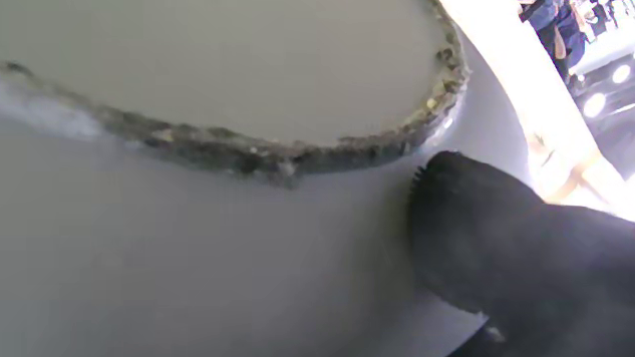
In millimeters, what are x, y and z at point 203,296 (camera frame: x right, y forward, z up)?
(-16, 81, -17)

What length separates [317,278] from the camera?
0.09m

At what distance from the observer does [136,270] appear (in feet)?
0.26

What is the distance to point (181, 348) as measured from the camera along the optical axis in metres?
0.08

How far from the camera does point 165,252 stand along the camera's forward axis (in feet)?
0.27

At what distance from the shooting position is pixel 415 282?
101 mm

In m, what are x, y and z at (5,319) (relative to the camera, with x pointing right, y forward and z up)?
(-0.038, 0.072, -0.018)

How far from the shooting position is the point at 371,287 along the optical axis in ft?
0.31

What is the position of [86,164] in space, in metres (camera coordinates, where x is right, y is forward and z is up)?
(-0.032, 0.083, 0.002)

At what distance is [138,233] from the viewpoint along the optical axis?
0.269ft

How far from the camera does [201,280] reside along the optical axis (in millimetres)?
82

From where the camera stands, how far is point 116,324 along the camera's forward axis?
7.6 centimetres
